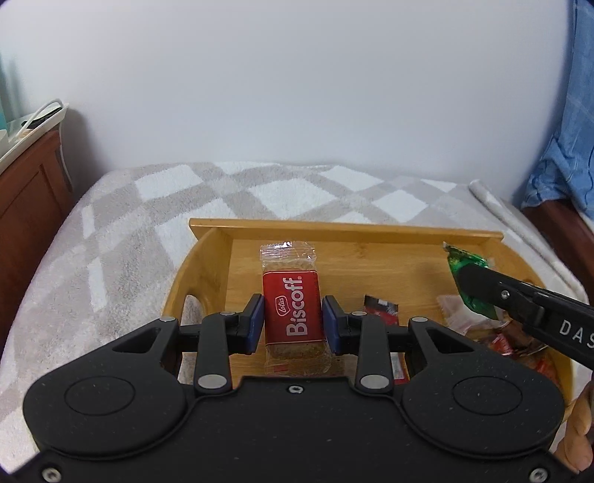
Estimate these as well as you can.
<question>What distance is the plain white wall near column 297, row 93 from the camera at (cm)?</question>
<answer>The plain white wall near column 297, row 93 lies at roughly 37.5 cm from the camera.</answer>
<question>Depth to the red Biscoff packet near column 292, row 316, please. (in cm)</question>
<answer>The range from the camera to the red Biscoff packet near column 292, row 316 is 14.7 cm.</answer>
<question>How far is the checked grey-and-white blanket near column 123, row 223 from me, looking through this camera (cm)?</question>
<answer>The distance from the camera to the checked grey-and-white blanket near column 123, row 223 is 28.8 cm.</answer>
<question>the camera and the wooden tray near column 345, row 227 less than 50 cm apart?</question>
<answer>yes</answer>
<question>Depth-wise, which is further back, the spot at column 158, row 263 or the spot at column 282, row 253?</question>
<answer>Between the spot at column 158, row 263 and the spot at column 282, row 253, the greater distance from the camera belongs to the spot at column 158, row 263.</answer>
